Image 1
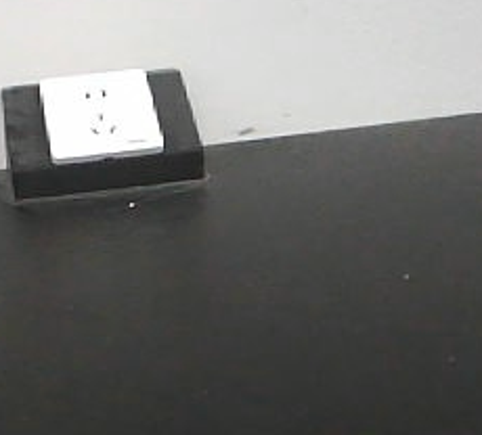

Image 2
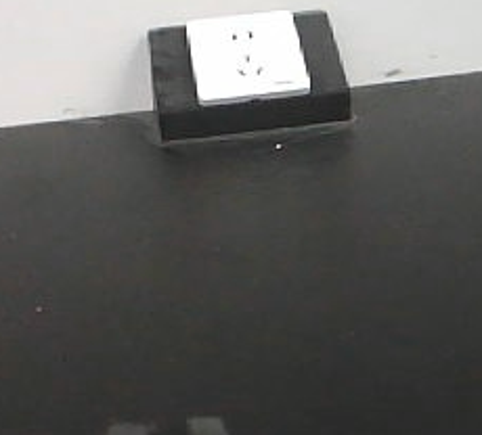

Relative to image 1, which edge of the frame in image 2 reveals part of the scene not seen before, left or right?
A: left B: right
A
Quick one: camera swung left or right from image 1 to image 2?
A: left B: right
A
